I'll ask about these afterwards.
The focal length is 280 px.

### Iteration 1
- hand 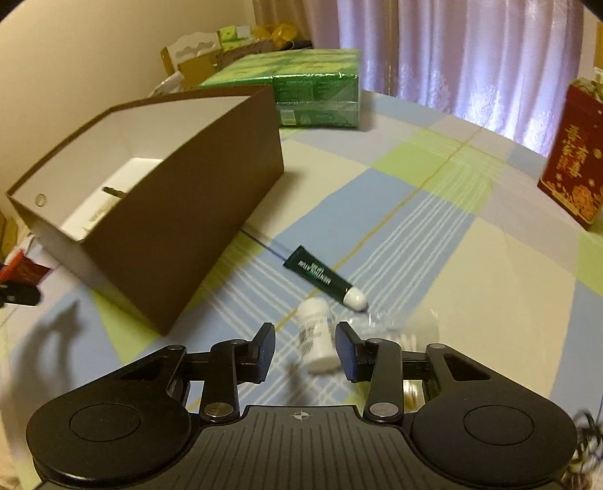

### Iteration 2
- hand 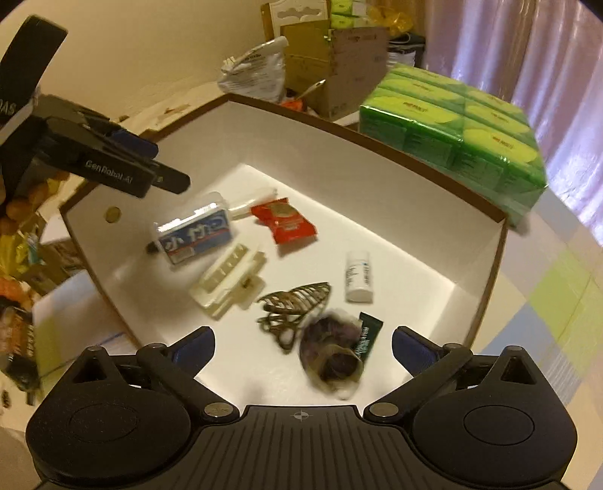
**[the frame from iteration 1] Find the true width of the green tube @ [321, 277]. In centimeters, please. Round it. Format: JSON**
{"value_cm": 2}

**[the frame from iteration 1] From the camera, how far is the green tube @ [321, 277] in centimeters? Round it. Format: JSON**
{"value_cm": 23}

